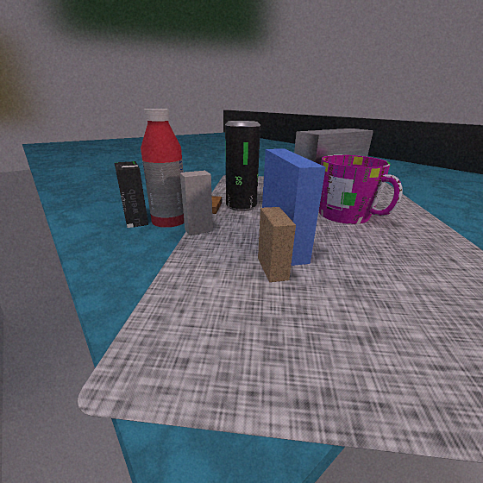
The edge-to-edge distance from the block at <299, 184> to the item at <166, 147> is 11.2cm.
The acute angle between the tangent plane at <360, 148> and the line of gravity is 0 deg.
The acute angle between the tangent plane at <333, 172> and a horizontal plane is 89 deg.
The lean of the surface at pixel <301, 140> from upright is 0 deg.
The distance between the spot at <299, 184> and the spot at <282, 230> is 5.0cm.
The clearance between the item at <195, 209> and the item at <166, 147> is 2.0cm.
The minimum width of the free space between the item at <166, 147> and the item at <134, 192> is 0.5cm.
